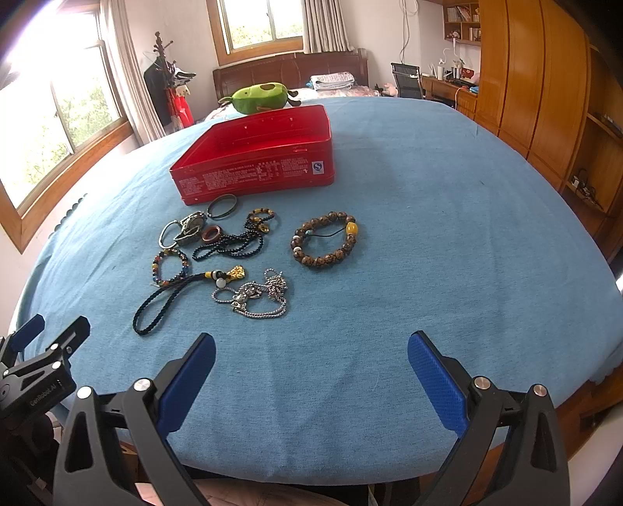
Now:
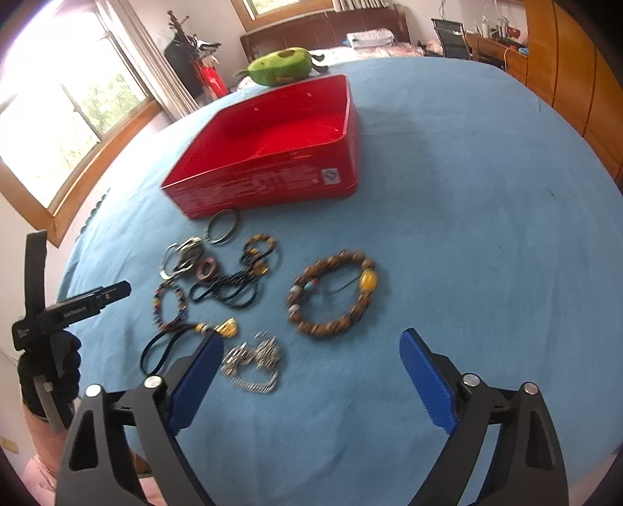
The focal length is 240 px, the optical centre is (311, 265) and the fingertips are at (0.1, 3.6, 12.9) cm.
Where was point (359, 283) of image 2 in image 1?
[345, 230]
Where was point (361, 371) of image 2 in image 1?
[357, 287]
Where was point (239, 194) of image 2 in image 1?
[241, 180]
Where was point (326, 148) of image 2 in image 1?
[317, 146]
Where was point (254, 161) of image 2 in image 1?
[261, 152]
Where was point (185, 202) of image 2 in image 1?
[189, 186]
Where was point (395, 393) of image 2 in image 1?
[388, 299]
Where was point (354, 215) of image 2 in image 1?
[334, 195]
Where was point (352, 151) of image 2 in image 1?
[332, 153]
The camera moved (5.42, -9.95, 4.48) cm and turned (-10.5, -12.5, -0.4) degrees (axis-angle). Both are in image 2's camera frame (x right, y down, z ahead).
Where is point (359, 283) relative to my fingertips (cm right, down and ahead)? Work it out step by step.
In image 1: (345, 230)
Lens distortion: small
Corrected for the turn = (345, 230) rotated by (10.5, 12.5, 0.4) degrees = (405, 180)
Parallax in y = 180 − 283 = -103 px
Pixels from centre = 180 − 265 = -85 px
Depth = (focal length × move down − pixels from centre × move ahead) ÷ parallax = (240 × (-9.95) − (-85) × 4.48) ÷ (-103) = (-2388 − (-380.8)) ÷ (-103) = -2007.2 ÷ (-103) = 19.5 cm
Right of the camera = (x − centre x) × depth ÷ focal length = (359 − 311) × 19.5 ÷ 240 = 3.9 cm
Down from the camera = (y − centre y) × depth ÷ focal length = (283 − 265) × 19.5 ÷ 240 = 1.5 cm
From the fingertips = (right, down, depth) − fingertips = (3.9, 1.5, 19.5) − (0.1, 3.6, 12.9) = (3.8, -2.1, 6.6) cm
If I closed now, would that point be between the fingertips? no
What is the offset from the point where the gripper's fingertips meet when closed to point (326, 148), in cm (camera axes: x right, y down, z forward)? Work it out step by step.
In image 1: (317, 146)
Lens distortion: too large to triangulate
Depth ≈ 19.7 cm
Right of the camera ≈ 1.4 cm
Down from the camera ≈ -10.5 cm
From the fingertips = (right, down, depth) − fingertips = (1.4, -10.5, 19.7) − (0.1, 3.6, 12.9) = (1.3, -14.1, 6.8) cm
If I closed now, would that point be between the fingertips? no
